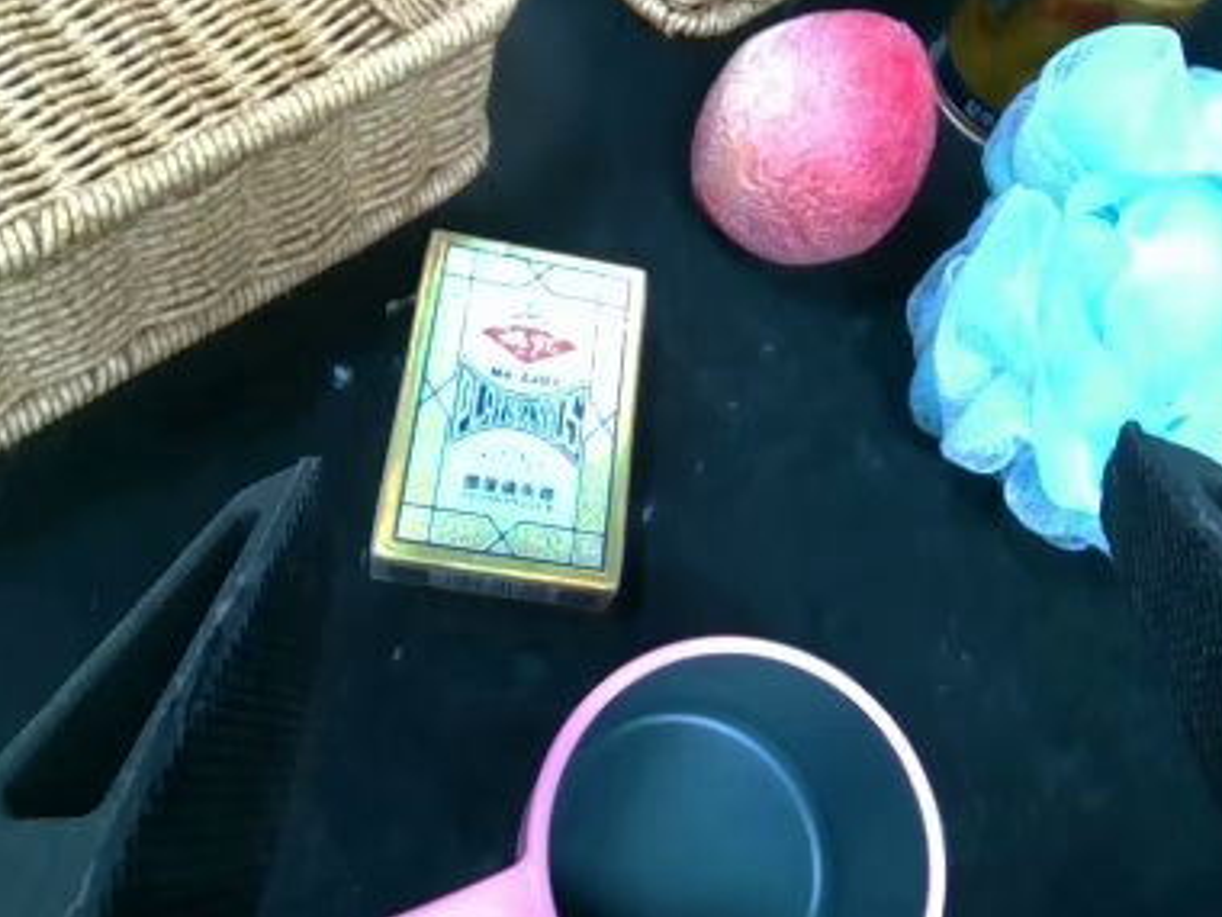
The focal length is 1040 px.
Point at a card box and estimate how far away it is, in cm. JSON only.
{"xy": [512, 416], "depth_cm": 26.6}
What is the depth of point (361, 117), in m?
0.252
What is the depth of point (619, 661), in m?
0.269
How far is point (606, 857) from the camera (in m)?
0.249
